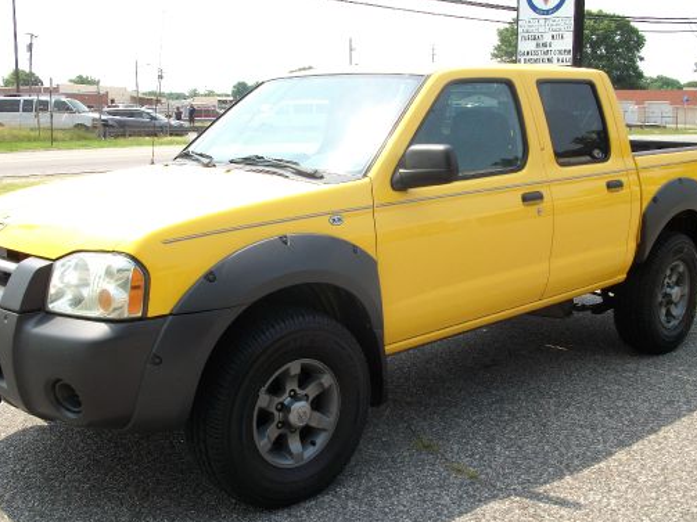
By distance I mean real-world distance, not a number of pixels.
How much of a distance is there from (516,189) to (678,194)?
5.47ft

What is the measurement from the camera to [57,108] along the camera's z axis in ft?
117

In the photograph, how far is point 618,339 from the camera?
20.7 feet

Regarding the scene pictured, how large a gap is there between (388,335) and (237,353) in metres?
0.91

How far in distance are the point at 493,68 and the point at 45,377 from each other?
281 cm

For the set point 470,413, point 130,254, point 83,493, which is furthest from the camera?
point 470,413

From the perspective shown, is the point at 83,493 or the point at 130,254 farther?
the point at 83,493

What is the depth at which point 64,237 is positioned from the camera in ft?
11.2

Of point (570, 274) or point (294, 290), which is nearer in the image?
point (294, 290)

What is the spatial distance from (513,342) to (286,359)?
9.97 feet

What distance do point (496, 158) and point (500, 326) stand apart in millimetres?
2322

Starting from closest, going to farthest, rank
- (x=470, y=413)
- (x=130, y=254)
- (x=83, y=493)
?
1. (x=130, y=254)
2. (x=83, y=493)
3. (x=470, y=413)

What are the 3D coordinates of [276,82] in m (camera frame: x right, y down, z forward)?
(-0.41, -1.03, 5.11)

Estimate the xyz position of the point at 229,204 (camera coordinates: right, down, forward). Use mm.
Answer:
(-483, -230, 3595)

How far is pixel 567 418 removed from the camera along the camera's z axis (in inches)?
186

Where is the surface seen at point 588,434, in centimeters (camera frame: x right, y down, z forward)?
(122, 88, 451)

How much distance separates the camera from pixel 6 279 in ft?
11.8

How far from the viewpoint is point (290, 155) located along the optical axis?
14.1ft

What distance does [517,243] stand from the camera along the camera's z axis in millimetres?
4639

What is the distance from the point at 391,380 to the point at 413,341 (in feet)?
3.98

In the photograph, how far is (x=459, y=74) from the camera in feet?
14.8

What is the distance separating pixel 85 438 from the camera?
4.41 metres

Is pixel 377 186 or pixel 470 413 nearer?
pixel 377 186
